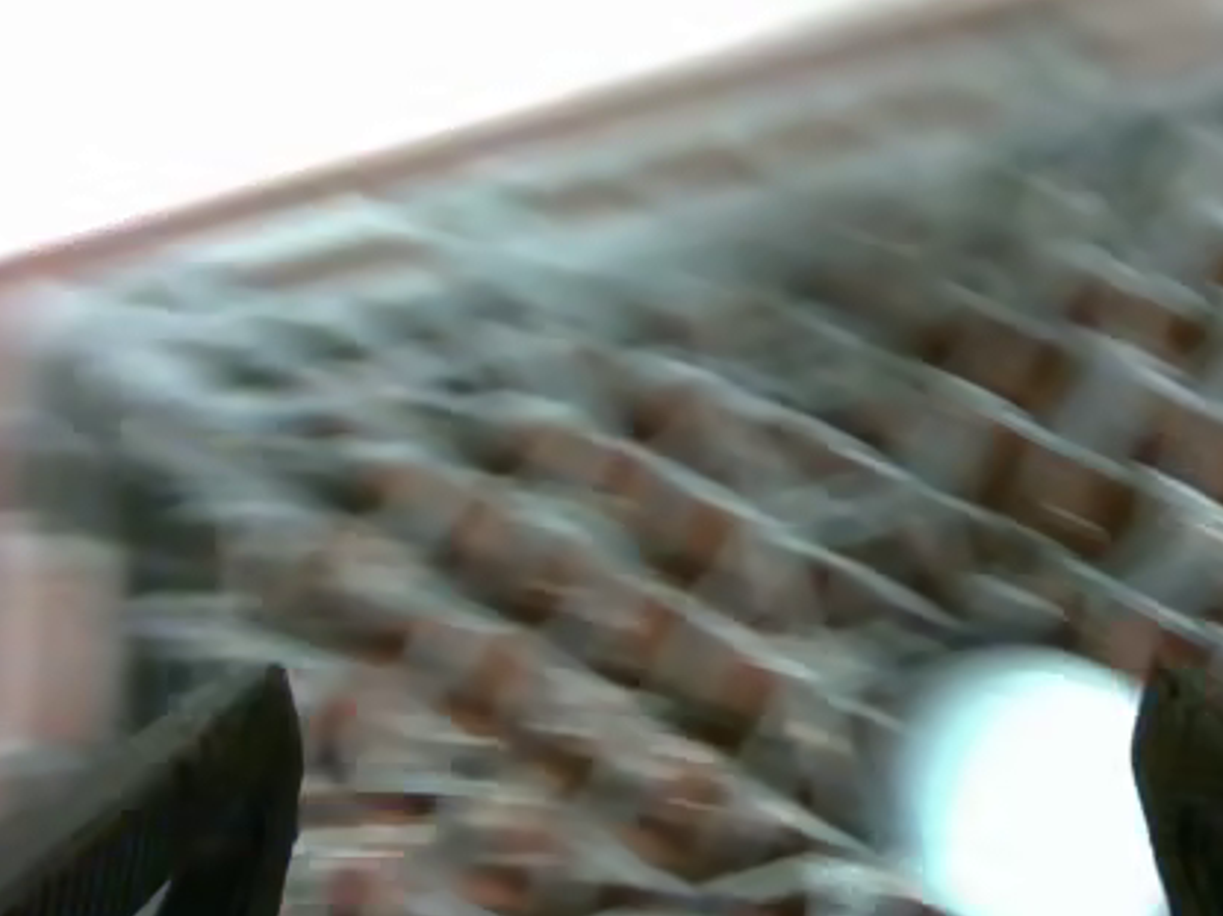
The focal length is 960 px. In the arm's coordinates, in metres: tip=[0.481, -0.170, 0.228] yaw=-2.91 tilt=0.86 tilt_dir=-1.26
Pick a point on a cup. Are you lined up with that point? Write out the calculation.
Cup: at (1029, 781)
Spot straight below the gripper: (788, 803)
Error right in the picture ≈ 0.075 m
Error up in the picture ≈ 0.007 m
Picture right, in the arm's axes = (cos(yaw), sin(yaw)) = (cos(-2.91), sin(-2.91)) = (-0.973, -0.230)
Picture up, in the arm's axes = (-sin(yaw), cos(yaw)) = (0.230, -0.973)
Move = error right · picture right + error up · picture up = 0.075 · (-0.973, -0.230) + 0.007 · (0.230, -0.973) = (-0.071, -0.024) m
Target = tip + move = (0.481, -0.170) + (-0.071, -0.024) = (0.410, -0.194) m
Length of the move = √((-0.071)² + (-0.024)²) = 0.075 m
Lined up (within 0.02 m)? 0.075 ≥ 0.02, so no
